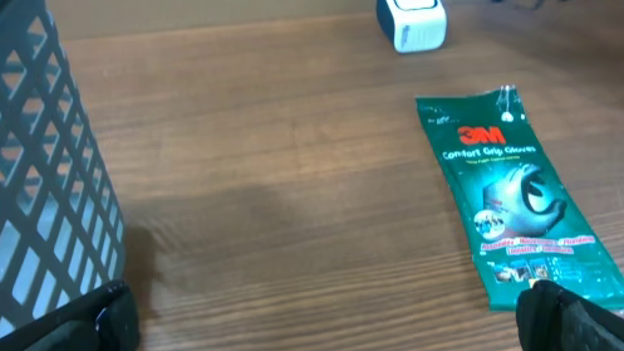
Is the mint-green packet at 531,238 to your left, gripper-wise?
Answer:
No.
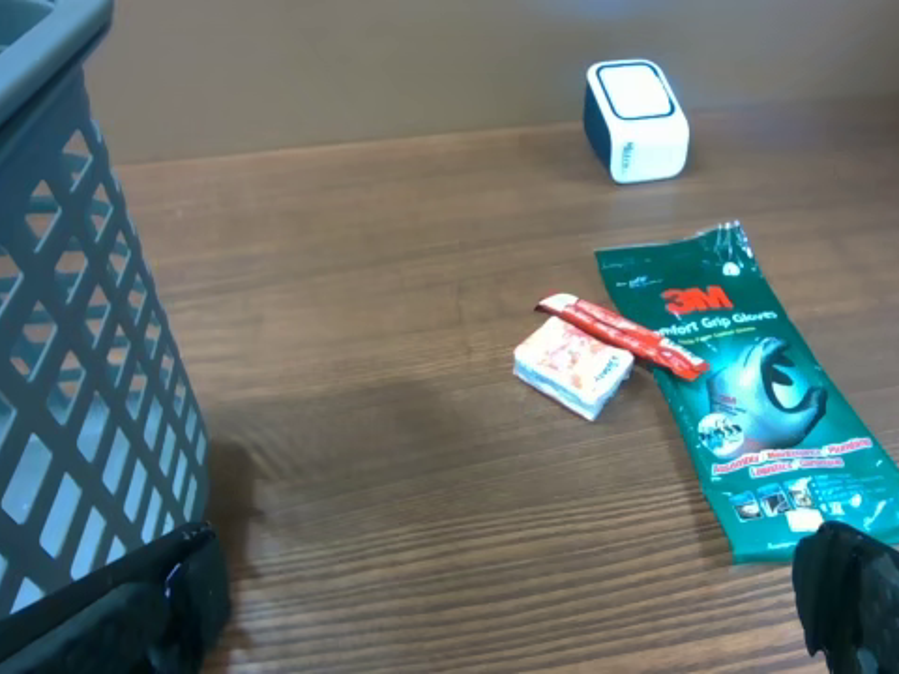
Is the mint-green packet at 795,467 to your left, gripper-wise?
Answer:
No.
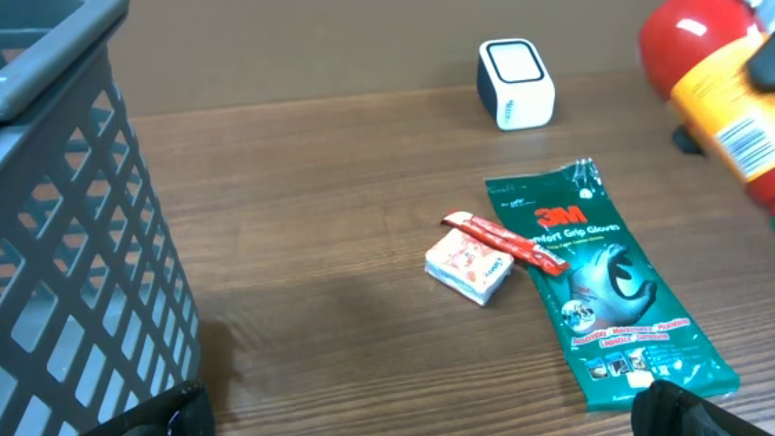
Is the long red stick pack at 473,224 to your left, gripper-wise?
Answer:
No.
